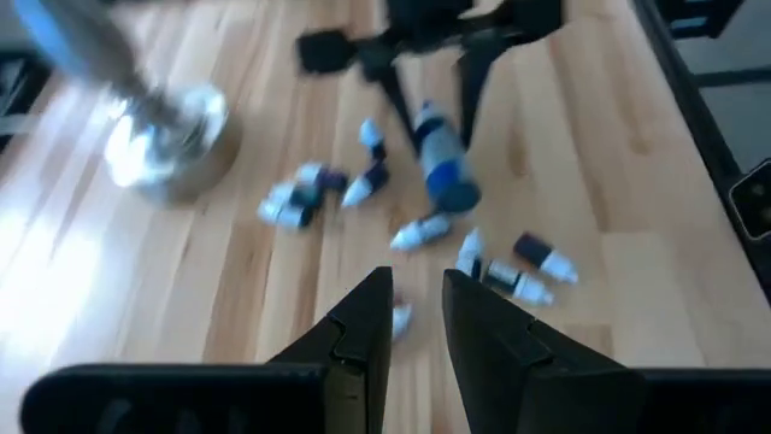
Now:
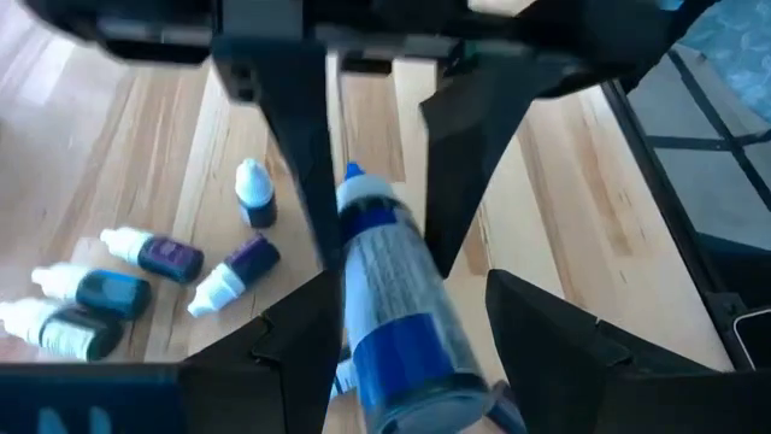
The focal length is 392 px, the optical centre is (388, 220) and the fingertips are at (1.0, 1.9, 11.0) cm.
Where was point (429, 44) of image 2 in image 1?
[452, 36]
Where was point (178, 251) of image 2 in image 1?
[334, 175]
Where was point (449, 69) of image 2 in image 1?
[467, 46]
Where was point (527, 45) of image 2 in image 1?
[497, 26]
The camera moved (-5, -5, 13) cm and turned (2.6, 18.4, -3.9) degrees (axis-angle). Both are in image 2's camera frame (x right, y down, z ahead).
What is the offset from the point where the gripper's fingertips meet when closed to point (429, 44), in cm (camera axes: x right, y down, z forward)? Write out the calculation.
Same point in image 1: (452, 36)
Lens distortion: small
With the camera's turn undone = (452, 36) rotated by (-2.6, -18.4, 3.9) degrees = (337, 59)
Parallax in x = 337 - 429 = -92 px
Pixels from centre = 337 - 388 = -51 px
Depth = (focal length * move right - pixels from centre * move ahead) / parallax = (392 * (-5) - (-51) * 13) / (-92) = (-1960 - (-663)) / (-92) = -1297 / (-92) = 14.1 cm
Right of the camera = (x - centre x) * depth / focal length = (429 - 388) * 14.1 / 392 = 1.5 cm
Down from the camera = (y - centre y) * depth / focal length = (44 - 220) * 14.1 / 392 = -6.3 cm
Offset = (right, down, depth) - fingertips = (1.5, -6.3, 14.1) - (1.0, 1.9, 11.0) = (0.5, -8.2, 3.1) cm
Between the fingers? no
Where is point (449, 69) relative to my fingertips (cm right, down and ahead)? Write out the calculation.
Same point in image 1: (467, 46)
Lens distortion: small
With the camera's turn undone = (467, 46) rotated by (-2.6, -18.4, 3.9) degrees = (350, 71)
Parallax in x = 350 - 449 = -99 px
Pixels from centre = 350 - 388 = -38 px
Depth = (focal length * move right - pixels from centre * move ahead) / parallax = (392 * (-5) - (-38) * 13) / (-99) = (-1960 - (-494)) / (-99) = -1466 / (-99) = 14.8 cm
Right of the camera = (x - centre x) * depth / focal length = (449 - 388) * 14.8 / 392 = 2.3 cm
Down from the camera = (y - centre y) * depth / focal length = (69 - 220) * 14.8 / 392 = -5.7 cm
Offset = (right, down, depth) - fingertips = (2.3, -5.7, 14.8) - (1.0, 1.9, 11.0) = (1.3, -7.6, 3.8) cm
Between the fingers? no
